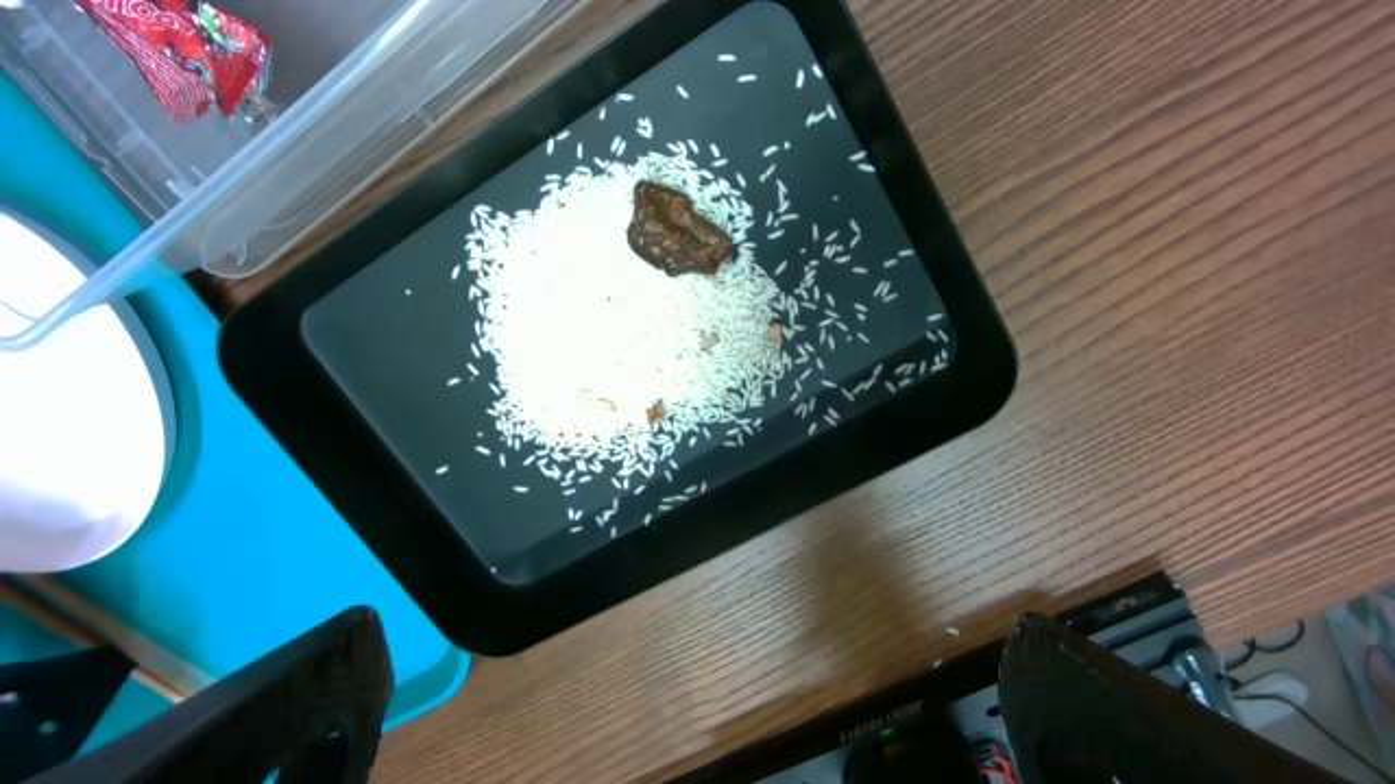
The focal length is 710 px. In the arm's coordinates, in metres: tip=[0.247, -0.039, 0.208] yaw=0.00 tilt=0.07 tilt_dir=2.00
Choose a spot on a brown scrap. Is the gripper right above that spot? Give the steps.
Brown scrap: at (676, 238)
Where the gripper would land: (710, 292)
Offset right in the picture ≈ -0.013 m
Offset up in the picture ≈ 0.026 m
Picture right, in the arm's axes = (cos(yaw), sin(yaw)) = (cos(0.00), sin(0.00)) = (1.000, 0.000)
Picture up, in the arm's axes = (-sin(yaw), cos(yaw)) = (0.000, 1.000)
Move = offset right × picture right + offset up × picture up = -0.013 × (1.000, 0.000) + 0.026 × (0.000, 1.000) = (-0.013, 0.026) m
New position = tip + move = (0.247, -0.039) + (-0.013, 0.026) = (0.234, -0.013) m
Distance to move = √((-0.013)² + 0.026²) = 0.029 m
Lined up (within 0.02 m)? 0.029 ≥ 0.02, so no
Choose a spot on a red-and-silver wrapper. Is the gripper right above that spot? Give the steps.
Red-and-silver wrapper: at (197, 51)
Where the gripper would land: (710, 292)
Offset right in the picture ≈ -0.168 m
Offset up in the picture ≈ 0.089 m
Picture right, in the arm's axes = (cos(yaw), sin(yaw)) = (cos(0.00), sin(0.00)) = (1.000, 0.000)
Picture up, in the arm's axes = (-sin(yaw), cos(yaw)) = (0.000, 1.000)
Move = offset right × picture right + offset up × picture up = -0.168 × (1.000, 0.000) + 0.089 × (0.000, 1.000) = (-0.168, 0.089) m
New position = tip + move = (0.247, -0.039) + (-0.168, 0.089) = (0.079, 0.050) m
Distance to move = √((-0.168)² + 0.089²) = 0.190 m
Lined up (within 0.02 m)? 0.190 ≥ 0.02, so no
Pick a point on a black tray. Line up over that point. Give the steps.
Black tray: at (341, 349)
Where the gripper would land: (710, 292)
Offset right in the picture ≈ -0.166 m
Offset up in the picture ≈ -0.029 m
Picture right, in the arm's axes = (cos(yaw), sin(yaw)) = (cos(0.00), sin(0.00)) = (1.000, 0.000)
Picture up, in the arm's axes = (-sin(yaw), cos(yaw)) = (0.000, 1.000)
Move = offset right × picture right + offset up × picture up = -0.166 × (1.000, 0.000) + (-0.029) × (0.000, 1.000) = (-0.166, -0.029) m
New position = tip + move = (0.247, -0.039) + (-0.166, -0.029) = (0.081, -0.068) m
Distance to move = √((-0.166)² + (-0.029)²) = 0.169 m
Lined up before the move (within 0.02 m)? 0.169 ≥ 0.02, so no
